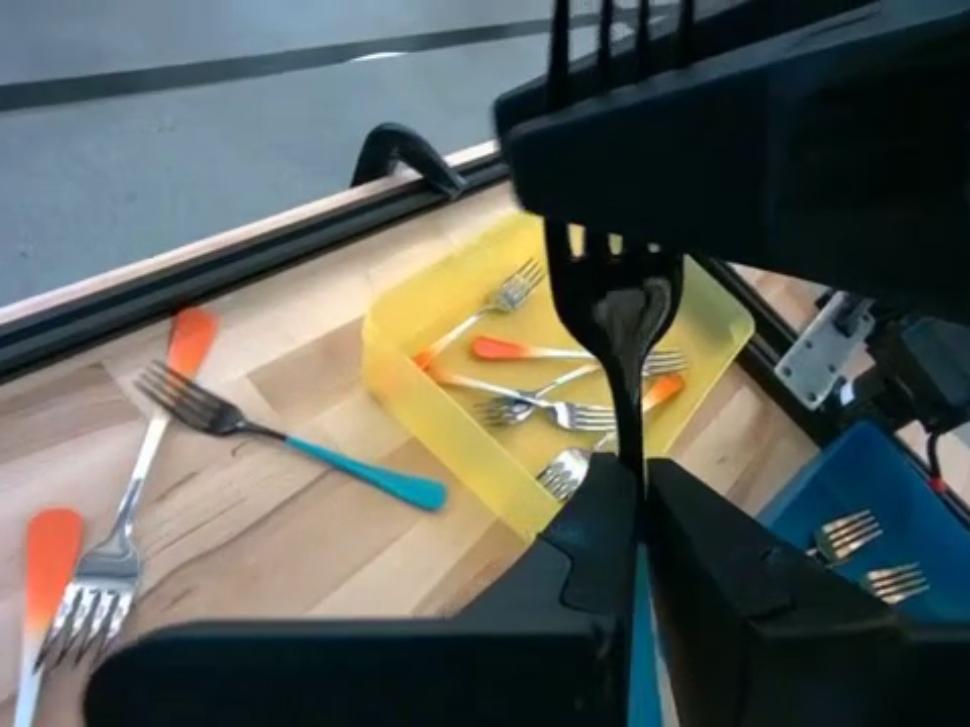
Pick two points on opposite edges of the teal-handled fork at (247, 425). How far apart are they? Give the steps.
Real size ~ 17.6 cm
Edges: (139, 379), (438, 508)
Apparent size = sqrt((438 - 139)**2 + (508 - 379)**2) = 326 px
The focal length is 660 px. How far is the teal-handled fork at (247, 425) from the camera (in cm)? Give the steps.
Distance = focal length * real size / apparent size = 660 * 17.6 / 326 = 35.6 cm
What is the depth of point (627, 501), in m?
0.086
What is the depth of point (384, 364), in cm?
37.7
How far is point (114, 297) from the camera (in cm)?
35.0
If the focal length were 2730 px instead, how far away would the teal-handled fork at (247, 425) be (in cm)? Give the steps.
Distance = focal length * real size / apparent size = 2730 * 17.6 / 326 = 147.4 cm
